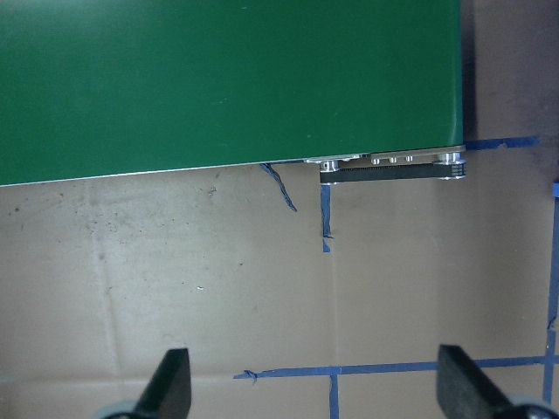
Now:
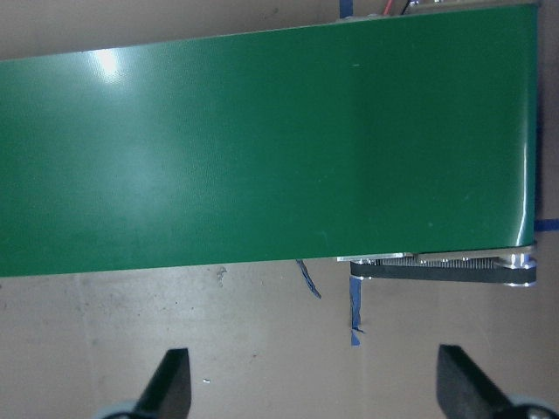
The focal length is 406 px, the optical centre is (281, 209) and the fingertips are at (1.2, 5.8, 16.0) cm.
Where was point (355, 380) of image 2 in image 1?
[327, 283]
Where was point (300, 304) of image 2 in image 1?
[279, 217]
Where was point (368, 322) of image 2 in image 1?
[336, 232]
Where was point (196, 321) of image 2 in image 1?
[190, 235]
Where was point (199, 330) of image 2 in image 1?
[193, 243]
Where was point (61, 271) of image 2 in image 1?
[71, 176]
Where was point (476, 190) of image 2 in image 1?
[416, 92]
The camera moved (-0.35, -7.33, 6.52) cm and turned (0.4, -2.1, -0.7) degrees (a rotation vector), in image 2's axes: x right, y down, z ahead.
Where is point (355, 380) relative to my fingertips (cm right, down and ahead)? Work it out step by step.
In image 1: (327, 283)
Lens distortion: small
Corrected for the turn = (327, 283) rotated by (-0.4, 2.1, 0.7) degrees = (341, 287)
Disparity in y = 287 - 380 = -93 px
Pixels from centre = 287 - 209 = 78 px
Depth = (focal length * move down - pixels from centre * move ahead) / disparity = (406 * (-7.33) - 78 * 6.52) / (-93) = (-2975.98 - 508.56) / (-93) = -3484.54 / (-93) = 37.5 cm
Right of the camera = (x - centre x) * depth / focal length = (355 - 281) * 37.5 / 406 = 6.8 cm
Down from the camera = (y - centre y) * depth / focal length = (380 - 209) * 37.5 / 406 = 15.8 cm
Offset = (right, down, depth) - fingertips = (6.8, 15.8, 37.5) - (1.2, 5.8, 16.0) = (5.6, 10.0, 21.5) cm
Is that point where the fingertips would close? no
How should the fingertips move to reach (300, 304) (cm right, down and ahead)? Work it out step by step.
In image 1: (279, 217)
Lens distortion: small
Corrected for the turn = (279, 217) rotated by (-0.4, 2.1, 0.7) degrees = (294, 220)
Disparity in y = 220 - 304 = -84 px
Pixels from centre = 220 - 209 = 11 px
Depth = (focal length * move down - pixels from centre * move ahead) / disparity = (406 * (-7.33) - 11 * 6.52) / (-84) = (-2975.98 - 71.72) / (-84) = -3047.7 / (-84) = 36.3 cm
Right of the camera = (x - centre x) * depth / focal length = (300 - 281) * 36.3 / 406 = 1.7 cm
Down from the camera = (y - centre y) * depth / focal length = (304 - 209) * 36.3 / 406 = 8.5 cm
Offset = (right, down, depth) - fingertips = (1.7, 8.5, 36.3) - (1.2, 5.8, 16.0) = (0.5, 2.7, 20.3) cm
Is that point where the fingertips would close? no
